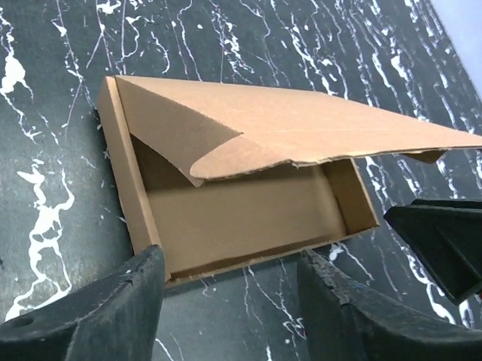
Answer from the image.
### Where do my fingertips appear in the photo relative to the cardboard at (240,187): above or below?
below

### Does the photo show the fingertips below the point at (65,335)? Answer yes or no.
no

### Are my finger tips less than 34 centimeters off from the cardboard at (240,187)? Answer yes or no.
yes

